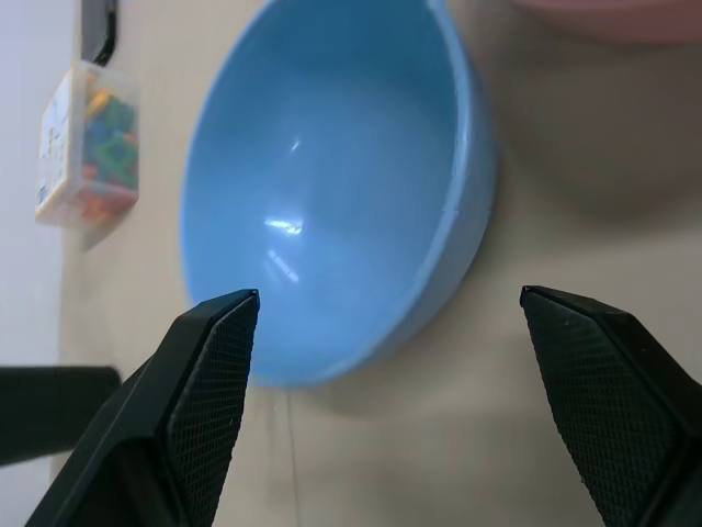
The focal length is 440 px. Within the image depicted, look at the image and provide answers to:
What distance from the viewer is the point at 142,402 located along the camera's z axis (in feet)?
0.197

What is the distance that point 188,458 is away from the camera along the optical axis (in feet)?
0.205

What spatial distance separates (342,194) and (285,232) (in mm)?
35

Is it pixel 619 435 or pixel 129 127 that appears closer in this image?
pixel 619 435

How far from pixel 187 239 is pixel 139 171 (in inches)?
9.74

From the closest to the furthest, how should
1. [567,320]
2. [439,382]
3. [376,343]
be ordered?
[567,320] → [376,343] → [439,382]

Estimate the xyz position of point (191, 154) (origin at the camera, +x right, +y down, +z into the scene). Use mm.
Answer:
(-75, -52, 202)

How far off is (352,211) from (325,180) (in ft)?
0.076

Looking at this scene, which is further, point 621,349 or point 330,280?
point 330,280

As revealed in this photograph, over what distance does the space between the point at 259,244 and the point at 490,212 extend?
0.112 meters

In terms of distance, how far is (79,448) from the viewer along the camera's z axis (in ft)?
0.186

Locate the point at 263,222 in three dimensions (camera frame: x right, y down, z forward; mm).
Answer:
(-43, -21, 211)

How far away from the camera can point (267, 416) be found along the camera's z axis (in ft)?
0.761

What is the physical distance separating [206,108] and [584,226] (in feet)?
0.527

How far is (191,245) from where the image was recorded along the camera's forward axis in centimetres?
20.2

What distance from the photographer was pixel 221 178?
208mm

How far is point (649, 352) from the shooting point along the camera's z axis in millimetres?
67

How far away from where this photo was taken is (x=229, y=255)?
0.675 ft

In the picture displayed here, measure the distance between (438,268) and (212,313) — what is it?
2.21 inches

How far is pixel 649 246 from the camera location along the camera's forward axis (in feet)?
0.374

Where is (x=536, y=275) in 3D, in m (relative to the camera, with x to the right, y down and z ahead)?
(0.057, 0.003, 0.132)

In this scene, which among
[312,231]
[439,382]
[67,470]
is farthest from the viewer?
[312,231]

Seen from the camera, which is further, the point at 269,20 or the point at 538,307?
the point at 269,20
